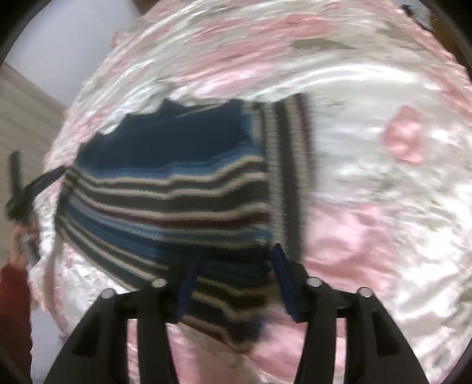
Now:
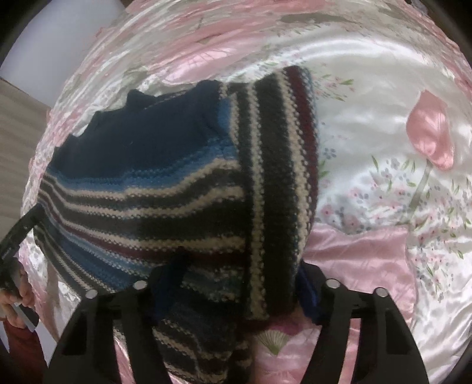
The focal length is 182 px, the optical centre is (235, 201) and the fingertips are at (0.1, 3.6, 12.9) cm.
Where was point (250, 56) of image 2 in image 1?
[267, 79]
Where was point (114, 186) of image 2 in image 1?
[158, 174]
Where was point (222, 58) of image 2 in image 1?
[244, 79]
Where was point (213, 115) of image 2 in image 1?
[242, 126]
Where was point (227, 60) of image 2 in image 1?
[248, 81]
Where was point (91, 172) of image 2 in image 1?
[131, 164]
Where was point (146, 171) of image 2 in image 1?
[188, 163]
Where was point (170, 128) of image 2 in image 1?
[209, 132]
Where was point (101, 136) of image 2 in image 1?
[137, 135]
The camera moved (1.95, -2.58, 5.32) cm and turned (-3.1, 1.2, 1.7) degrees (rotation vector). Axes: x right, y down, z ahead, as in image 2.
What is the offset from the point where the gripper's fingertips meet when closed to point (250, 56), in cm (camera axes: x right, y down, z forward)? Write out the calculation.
Match in image 1: (267, 79)
Lens distortion: too large to triangulate
Depth ~ 15.5 cm
Right of the camera ~ 1.6 cm
Down from the camera ~ -16.1 cm
Offset = (right, down, depth) - fingertips = (1.6, -16.1, 15.5) - (0.1, 3.6, 12.9) = (1.5, -19.7, 2.6) cm
Between the fingers? no
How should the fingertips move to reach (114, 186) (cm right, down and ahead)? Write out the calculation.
Match in image 1: (158, 174)
Lens distortion: too large to triangulate
Depth ~ 15.1 cm
Right of the camera ~ -12.0 cm
Down from the camera ~ -1.4 cm
Offset = (right, down, depth) - fingertips = (-12.0, -1.4, 15.1) - (0.1, 3.6, 12.9) = (-12.1, -5.0, 2.2) cm
Between the fingers? no
